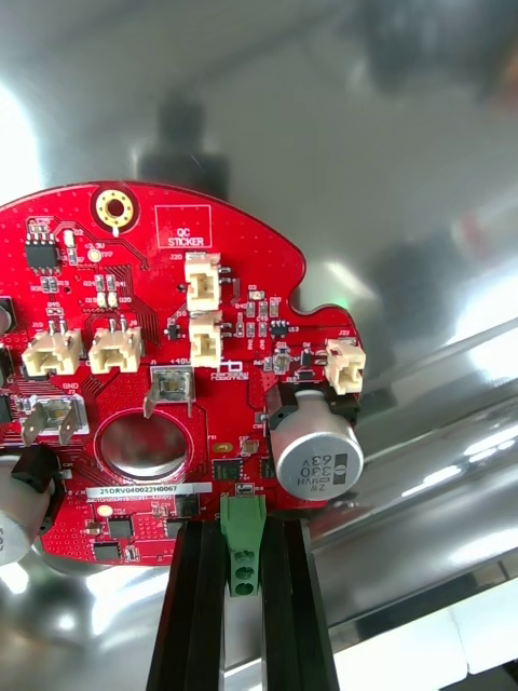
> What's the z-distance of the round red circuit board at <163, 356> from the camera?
89mm.
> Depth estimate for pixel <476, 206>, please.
106mm.
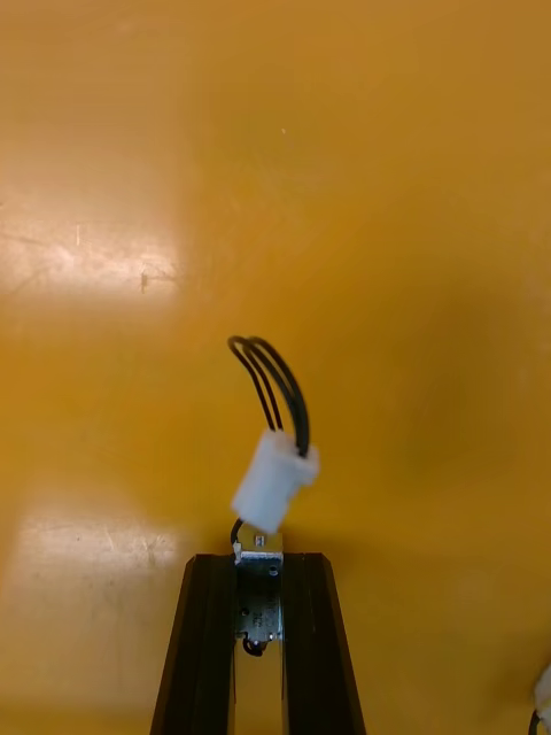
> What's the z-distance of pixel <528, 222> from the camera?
89mm.
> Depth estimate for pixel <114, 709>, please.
117mm.
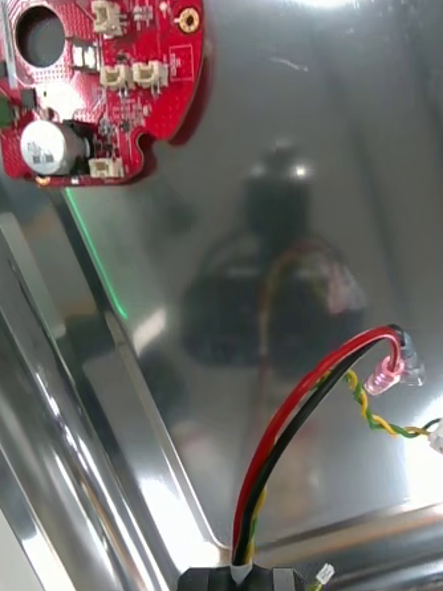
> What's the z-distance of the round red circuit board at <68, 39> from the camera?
166mm.
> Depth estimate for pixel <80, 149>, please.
166mm.
